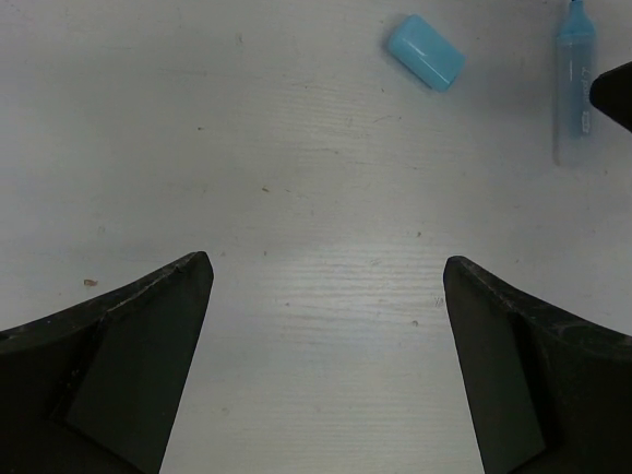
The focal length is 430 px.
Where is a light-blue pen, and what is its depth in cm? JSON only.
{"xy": [575, 42], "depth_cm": 25.0}
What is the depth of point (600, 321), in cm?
28.9
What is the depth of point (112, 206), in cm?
22.7
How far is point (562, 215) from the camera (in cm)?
27.4
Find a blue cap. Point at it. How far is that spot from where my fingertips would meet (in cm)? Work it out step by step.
Where the fingertips would meet: pixel (325, 264), depth ≈ 14.9 cm
Blue cap: pixel (416, 43), depth ≈ 22.8 cm
Forward = object depth - fingertip depth = 22.8 - 14.9 = 7.9 cm
Right of the fingertips ≈ 4.6 cm
Down from the fingertips ≈ -10.9 cm
Straight-line distance = √(forward² + right² + down²) = √(7.9² + 4.6² + (-10.9)²) = 14.2 cm
